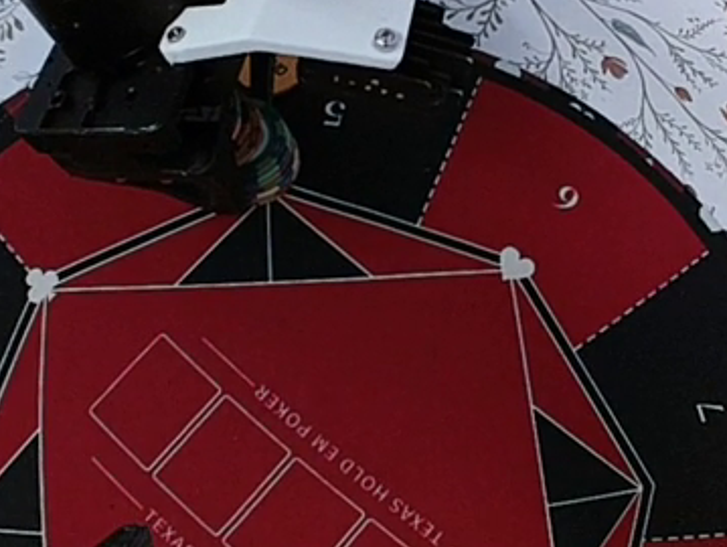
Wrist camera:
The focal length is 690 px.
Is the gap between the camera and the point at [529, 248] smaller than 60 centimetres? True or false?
True.
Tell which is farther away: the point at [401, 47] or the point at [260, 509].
The point at [260, 509] lies farther out.
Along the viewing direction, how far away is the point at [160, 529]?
Somewhere near 25.2 centimetres.
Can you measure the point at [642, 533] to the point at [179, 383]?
That's roughly 19.9 centimetres.
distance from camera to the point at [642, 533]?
The depth is 25.7 centimetres.
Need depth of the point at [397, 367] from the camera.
27.8 centimetres or so.
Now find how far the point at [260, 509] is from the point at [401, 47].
17.7 centimetres or so.
